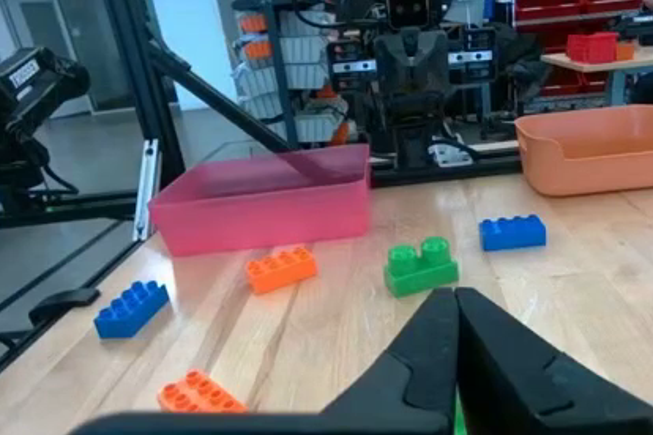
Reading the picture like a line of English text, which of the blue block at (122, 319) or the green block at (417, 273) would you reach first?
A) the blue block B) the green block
A
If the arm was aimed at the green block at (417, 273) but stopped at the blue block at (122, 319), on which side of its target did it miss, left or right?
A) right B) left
B
